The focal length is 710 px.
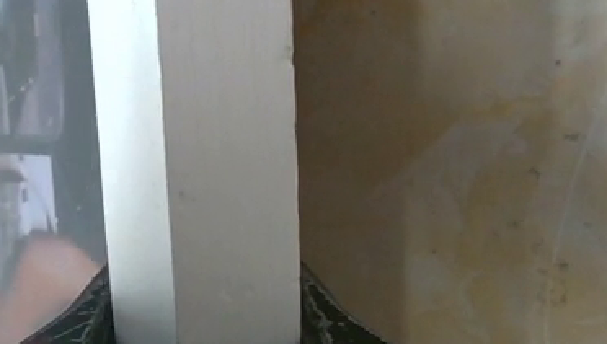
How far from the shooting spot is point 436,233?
0.155 metres

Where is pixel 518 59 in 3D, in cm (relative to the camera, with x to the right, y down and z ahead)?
(4.0, -2.1, 13.7)

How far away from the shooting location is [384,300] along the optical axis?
168 mm

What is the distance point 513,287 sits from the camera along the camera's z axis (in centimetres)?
14.6

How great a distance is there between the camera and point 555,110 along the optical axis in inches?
5.31

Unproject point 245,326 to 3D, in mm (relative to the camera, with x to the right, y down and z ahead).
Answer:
(-9, 23, 102)

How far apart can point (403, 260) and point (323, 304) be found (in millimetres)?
50

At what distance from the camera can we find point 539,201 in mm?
140

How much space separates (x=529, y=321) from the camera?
5.72 inches

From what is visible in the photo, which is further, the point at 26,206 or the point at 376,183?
the point at 26,206

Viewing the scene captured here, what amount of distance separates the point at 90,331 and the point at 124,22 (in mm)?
44

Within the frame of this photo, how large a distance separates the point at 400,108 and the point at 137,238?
2.95 inches

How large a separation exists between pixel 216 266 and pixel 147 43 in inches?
1.28

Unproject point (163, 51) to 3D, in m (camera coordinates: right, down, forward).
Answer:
(-0.019, -0.016, 0.092)

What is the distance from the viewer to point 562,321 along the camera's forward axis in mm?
141

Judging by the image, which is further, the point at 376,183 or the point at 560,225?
the point at 376,183

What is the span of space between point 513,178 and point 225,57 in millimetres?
71

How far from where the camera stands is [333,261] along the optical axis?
6.89 inches

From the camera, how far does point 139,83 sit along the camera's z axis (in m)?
0.095

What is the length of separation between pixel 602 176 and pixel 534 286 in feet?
0.085

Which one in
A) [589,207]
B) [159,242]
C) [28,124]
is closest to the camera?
[159,242]

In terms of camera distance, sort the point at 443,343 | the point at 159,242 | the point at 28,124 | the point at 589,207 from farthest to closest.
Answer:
the point at 28,124 → the point at 443,343 → the point at 589,207 → the point at 159,242

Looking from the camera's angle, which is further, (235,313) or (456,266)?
(456,266)
